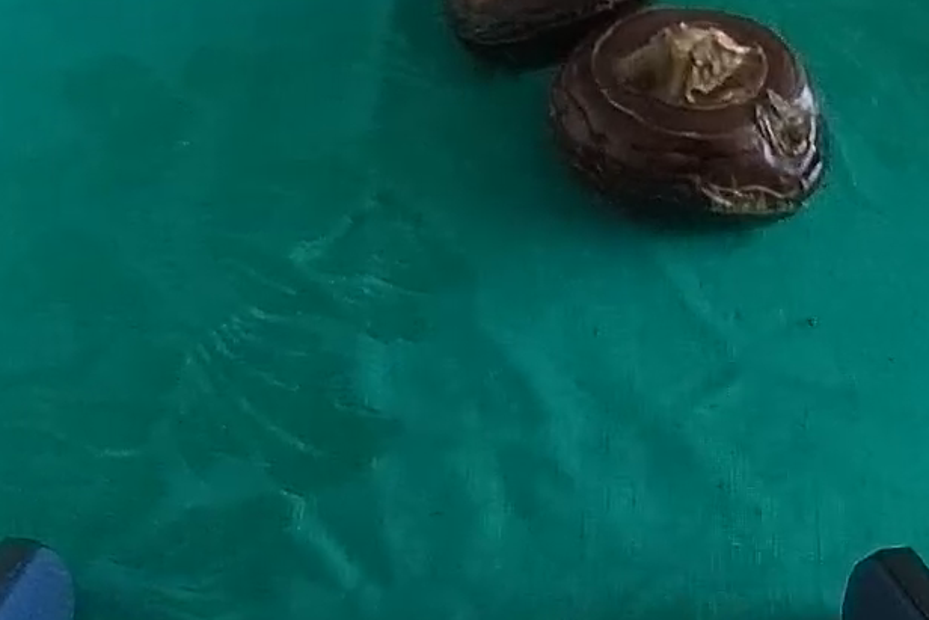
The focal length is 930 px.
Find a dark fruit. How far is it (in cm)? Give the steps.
Location: (677, 106)
Edges: (551, 92), (820, 125)
Size in the image = √((820 - 551)² + (125 - 92)²) = 271 px
Actual size ≈ 4.3 cm
Distance = focal length × actual size / size in the image = 930 × 4.3 / 271 = 14.8 cm
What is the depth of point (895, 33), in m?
0.179
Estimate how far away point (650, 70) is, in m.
0.136
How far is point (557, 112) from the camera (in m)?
0.145
